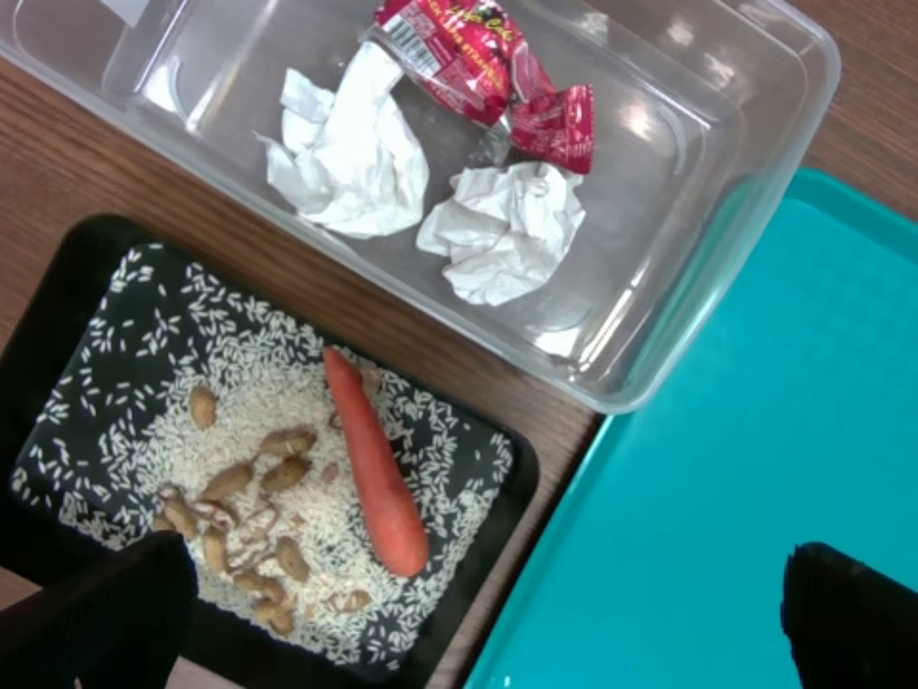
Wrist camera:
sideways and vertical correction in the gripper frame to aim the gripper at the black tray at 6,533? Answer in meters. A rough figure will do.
left by 0.27 and down by 0.17
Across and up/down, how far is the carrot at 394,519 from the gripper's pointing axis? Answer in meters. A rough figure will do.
left by 0.05 and down by 0.15
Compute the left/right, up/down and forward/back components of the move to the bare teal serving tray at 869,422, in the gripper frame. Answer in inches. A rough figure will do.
right by 9, down by 5 and forward by 9
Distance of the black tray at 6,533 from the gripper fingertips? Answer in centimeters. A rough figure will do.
37
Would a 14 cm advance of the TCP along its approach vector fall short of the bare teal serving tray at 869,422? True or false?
True
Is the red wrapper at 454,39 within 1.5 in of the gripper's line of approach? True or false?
False
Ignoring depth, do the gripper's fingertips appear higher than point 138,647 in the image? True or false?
True
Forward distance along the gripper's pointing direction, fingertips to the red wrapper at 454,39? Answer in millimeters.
284
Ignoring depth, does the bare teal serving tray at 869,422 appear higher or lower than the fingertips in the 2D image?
Higher
